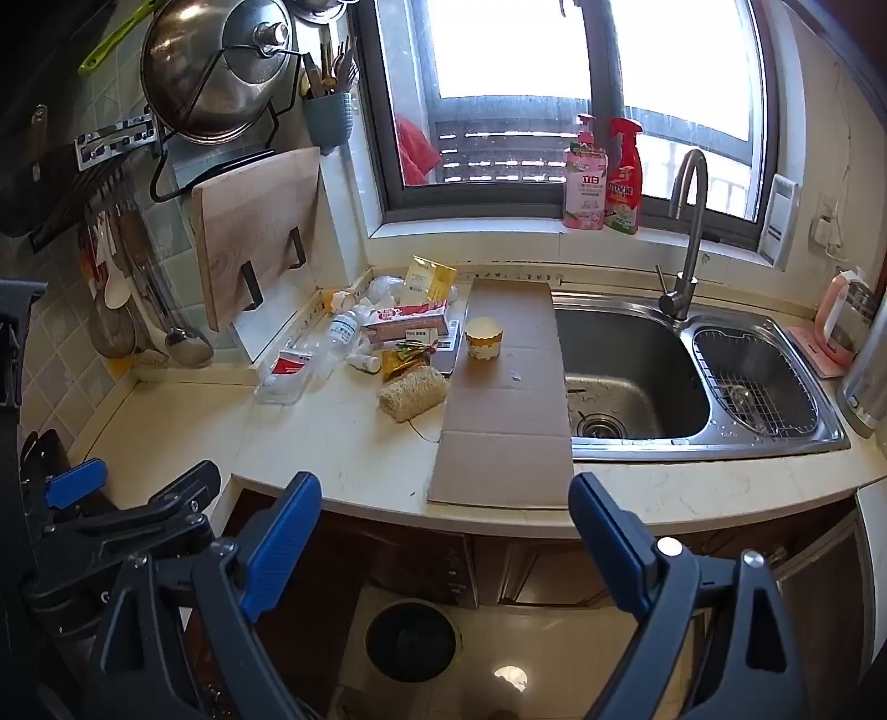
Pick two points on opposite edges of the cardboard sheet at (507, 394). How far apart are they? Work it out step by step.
Physical span ~ 16.1 cm
Opposite edges: (449, 390), (565, 398)
Span in the image = sqrt((565 - 449)**2 + (398 - 390)**2) = 116 px
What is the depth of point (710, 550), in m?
0.376
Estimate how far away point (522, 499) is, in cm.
34.3
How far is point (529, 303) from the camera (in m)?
0.625
